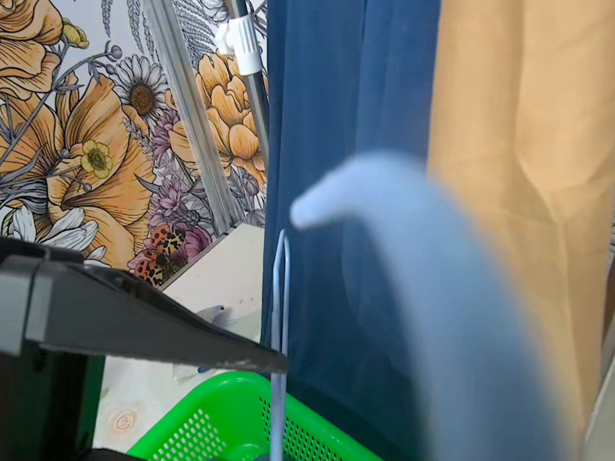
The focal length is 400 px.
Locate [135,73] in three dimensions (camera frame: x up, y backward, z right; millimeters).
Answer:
(261, -733, -314)

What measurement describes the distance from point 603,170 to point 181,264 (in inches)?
33.40

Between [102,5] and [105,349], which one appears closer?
[105,349]

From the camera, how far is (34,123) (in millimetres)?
617

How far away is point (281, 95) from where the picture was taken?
1.455 feet

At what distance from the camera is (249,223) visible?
947mm

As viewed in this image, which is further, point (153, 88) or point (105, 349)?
point (153, 88)

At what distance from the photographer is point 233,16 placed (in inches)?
16.82

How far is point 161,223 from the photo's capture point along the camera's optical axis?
83.0cm

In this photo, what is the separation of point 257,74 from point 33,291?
0.38 m

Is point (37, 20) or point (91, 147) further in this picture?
point (91, 147)

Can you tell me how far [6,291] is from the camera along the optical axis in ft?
0.35

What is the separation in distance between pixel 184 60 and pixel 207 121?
0.379 feet

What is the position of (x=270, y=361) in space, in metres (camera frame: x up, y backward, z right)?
(-0.041, -0.131, -0.013)

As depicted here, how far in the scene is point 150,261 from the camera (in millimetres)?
825

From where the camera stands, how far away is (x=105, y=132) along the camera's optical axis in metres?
0.71

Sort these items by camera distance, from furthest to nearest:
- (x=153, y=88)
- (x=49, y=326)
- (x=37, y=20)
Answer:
(x=153, y=88) > (x=37, y=20) > (x=49, y=326)

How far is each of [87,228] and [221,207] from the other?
0.30m

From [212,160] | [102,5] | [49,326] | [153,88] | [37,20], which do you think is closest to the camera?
[49,326]

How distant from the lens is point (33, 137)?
61.8 centimetres

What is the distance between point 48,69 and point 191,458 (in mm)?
580

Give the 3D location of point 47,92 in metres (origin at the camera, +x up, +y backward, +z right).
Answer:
(0.200, -0.625, -0.410)

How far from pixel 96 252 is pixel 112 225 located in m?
0.06
